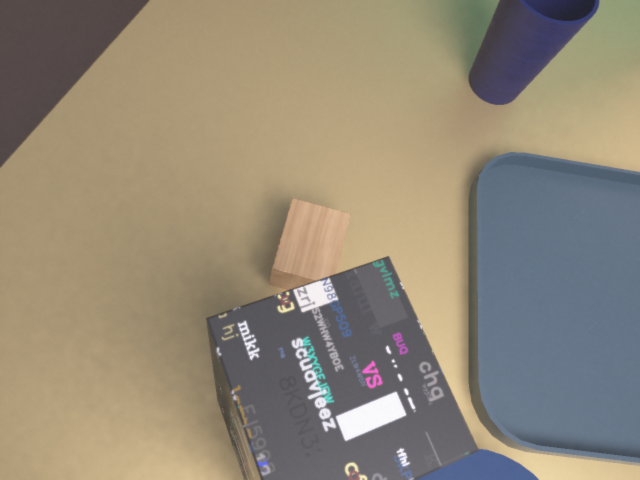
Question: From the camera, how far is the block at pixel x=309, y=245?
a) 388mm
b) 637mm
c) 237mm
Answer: a

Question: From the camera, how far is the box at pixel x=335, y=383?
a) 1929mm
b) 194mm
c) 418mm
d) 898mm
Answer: b

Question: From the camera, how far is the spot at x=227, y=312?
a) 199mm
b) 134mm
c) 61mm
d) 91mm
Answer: a

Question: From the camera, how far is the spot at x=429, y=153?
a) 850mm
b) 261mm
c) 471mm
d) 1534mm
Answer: c

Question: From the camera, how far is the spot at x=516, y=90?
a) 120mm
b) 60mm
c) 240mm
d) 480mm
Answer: d

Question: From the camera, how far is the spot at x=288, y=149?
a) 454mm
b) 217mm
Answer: a

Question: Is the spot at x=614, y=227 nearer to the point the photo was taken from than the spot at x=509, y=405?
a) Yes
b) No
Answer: b

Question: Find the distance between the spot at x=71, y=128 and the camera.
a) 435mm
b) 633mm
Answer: a

